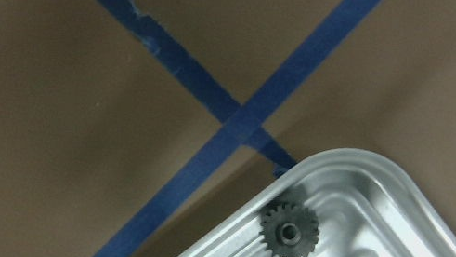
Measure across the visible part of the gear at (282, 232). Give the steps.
Real size: about 2.0 cm
Edge pixels: (261, 232), (318, 232)
Size in the image = 318 - 261 = 57 px
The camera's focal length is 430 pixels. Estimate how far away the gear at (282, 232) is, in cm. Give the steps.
Distance = focal length * real size / size in the image = 430 * 2.0 / 57 = 15.1 cm
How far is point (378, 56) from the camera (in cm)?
15.6
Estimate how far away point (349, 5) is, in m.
0.153
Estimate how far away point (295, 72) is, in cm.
15.8
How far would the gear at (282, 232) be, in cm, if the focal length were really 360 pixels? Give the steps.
Distance = focal length * real size / size in the image = 360 * 2.0 / 57 = 12.6 cm
